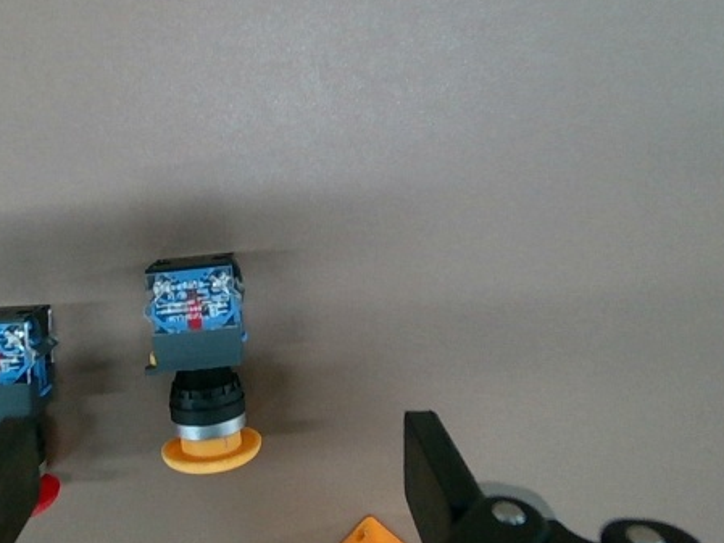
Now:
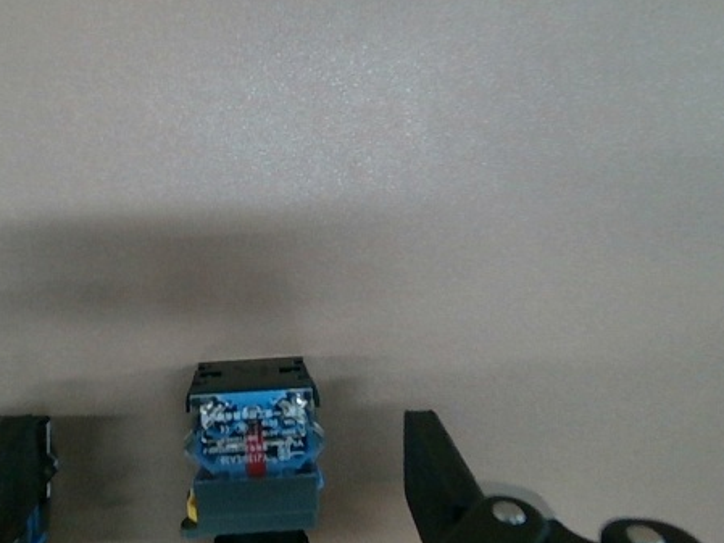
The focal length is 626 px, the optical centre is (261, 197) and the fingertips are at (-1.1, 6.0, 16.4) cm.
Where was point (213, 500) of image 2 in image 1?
[166, 348]
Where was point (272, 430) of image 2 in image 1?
[204, 296]
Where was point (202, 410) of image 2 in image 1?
[154, 284]
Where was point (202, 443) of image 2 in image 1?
[156, 308]
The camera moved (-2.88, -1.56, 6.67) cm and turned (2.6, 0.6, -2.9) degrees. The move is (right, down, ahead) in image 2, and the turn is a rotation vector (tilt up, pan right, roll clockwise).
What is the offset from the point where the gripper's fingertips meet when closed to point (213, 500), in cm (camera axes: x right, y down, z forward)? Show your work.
In image 1: (166, 348)
Lens distortion: small
Corrected for the turn = (166, 348) rotated by (-2.6, -0.6, 2.9) degrees = (150, 373)
Disparity in y = 373 - 500 = -127 px
Pixels from centre = 373 - 197 = 176 px
Depth = (focal length × move down - pixels from centre × move ahead) / disparity = (626 × (-1.56) - 176 × 6.67) / (-127) = (-976.56 - 1173.92) / (-127) = -2150.48 / (-127) = 16.9 cm
Right of the camera = (x - centre x) × depth / focal length = (213 - 261) × 16.9 / 626 = -1.3 cm
Down from the camera = (y - centre y) × depth / focal length = (500 - 197) × 16.9 / 626 = 8.2 cm
From the fingertips = (right, down, depth) - fingertips = (-1.3, 8.2, 16.9) - (-1.1, 6.0, 16.4) = (-0.2, 2.2, 0.5) cm
Between the fingers? no
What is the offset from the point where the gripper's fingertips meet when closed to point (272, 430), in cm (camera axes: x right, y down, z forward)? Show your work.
In image 1: (204, 296)
Lens distortion: small
Corrected for the turn = (204, 296) rotated by (-2.6, -0.6, 2.9) degrees = (191, 322)
Disparity in y = 322 - 430 = -108 px
Pixels from centre = 322 - 197 = 125 px
Depth = (focal length × move down - pixels from centre × move ahead) / disparity = (626 × (-1.56) - 125 × 6.67) / (-108) = (-976.56 - 833.75) / (-108) = -1810.31 / (-108) = 16.8 cm
Right of the camera = (x - centre x) × depth / focal length = (272 - 261) × 16.8 / 626 = 0.3 cm
Down from the camera = (y - centre y) × depth / focal length = (430 - 197) × 16.8 / 626 = 6.3 cm
From the fingertips = (right, down, depth) - fingertips = (0.3, 6.3, 16.8) - (-1.1, 6.0, 16.4) = (1.4, 0.3, 0.4) cm
Between the fingers? yes
